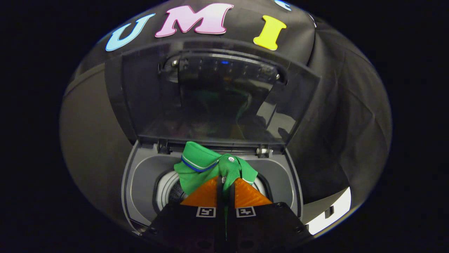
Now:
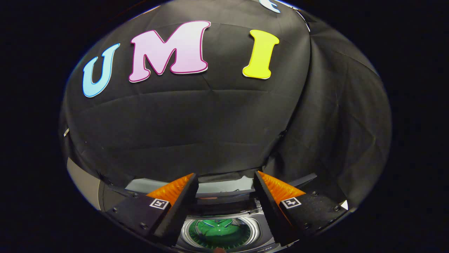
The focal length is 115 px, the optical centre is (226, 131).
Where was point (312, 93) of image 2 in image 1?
[313, 70]
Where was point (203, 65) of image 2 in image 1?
[222, 29]
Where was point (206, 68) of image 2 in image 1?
[224, 32]
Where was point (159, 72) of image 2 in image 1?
[184, 30]
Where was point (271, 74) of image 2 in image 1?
[278, 47]
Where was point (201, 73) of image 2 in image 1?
[219, 35]
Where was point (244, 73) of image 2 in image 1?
[254, 41]
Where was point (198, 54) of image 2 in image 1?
[220, 22]
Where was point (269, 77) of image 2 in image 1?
[276, 49]
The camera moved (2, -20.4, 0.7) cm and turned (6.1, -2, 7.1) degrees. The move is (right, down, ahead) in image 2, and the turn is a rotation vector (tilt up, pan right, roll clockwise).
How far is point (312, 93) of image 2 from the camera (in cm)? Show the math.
Match in image 1: (313, 70)
Lens distortion: too large to triangulate
Depth by eye ≈ 47.4 cm
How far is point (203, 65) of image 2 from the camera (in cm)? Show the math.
Match in image 1: (222, 29)
Lens distortion: too large to triangulate
Depth by eye ≈ 38.0 cm
